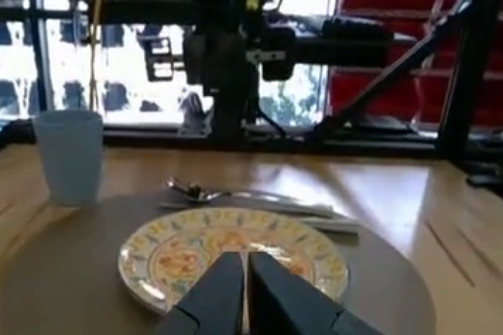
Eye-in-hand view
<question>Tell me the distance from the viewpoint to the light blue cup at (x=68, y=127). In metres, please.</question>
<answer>Approx. 0.515 m.</answer>
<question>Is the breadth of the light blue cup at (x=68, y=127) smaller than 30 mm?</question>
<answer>No.</answer>
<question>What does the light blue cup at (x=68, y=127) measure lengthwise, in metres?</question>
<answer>Approx. 0.116 m.</answer>
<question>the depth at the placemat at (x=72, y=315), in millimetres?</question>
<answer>Approx. 358 mm.</answer>
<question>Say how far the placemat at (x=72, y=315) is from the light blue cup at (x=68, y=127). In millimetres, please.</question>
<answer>Approx. 237 mm.</answer>
